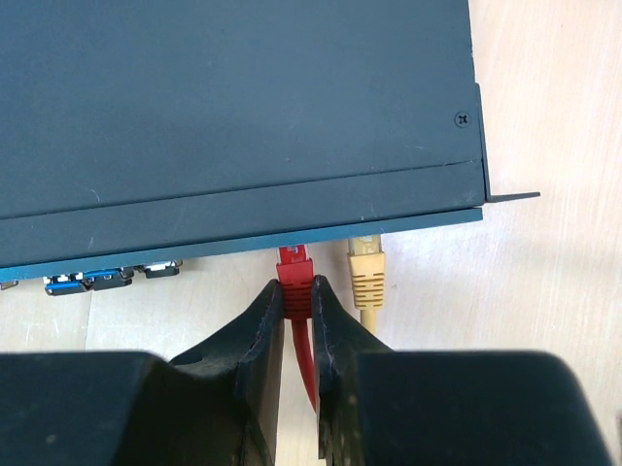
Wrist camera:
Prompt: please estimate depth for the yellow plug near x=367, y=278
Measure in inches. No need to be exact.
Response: Approximately 6 inches

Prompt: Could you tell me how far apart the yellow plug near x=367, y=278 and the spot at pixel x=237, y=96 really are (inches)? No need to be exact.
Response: Approximately 3 inches

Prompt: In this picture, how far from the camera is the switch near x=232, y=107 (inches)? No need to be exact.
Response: Approximately 5 inches

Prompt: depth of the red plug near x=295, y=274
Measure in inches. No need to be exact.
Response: Approximately 6 inches

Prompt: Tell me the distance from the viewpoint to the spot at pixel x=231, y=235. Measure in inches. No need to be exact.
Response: Approximately 5 inches

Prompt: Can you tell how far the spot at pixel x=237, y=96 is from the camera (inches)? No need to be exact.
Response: Approximately 5 inches

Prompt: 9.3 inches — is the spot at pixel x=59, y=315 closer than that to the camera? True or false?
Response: True

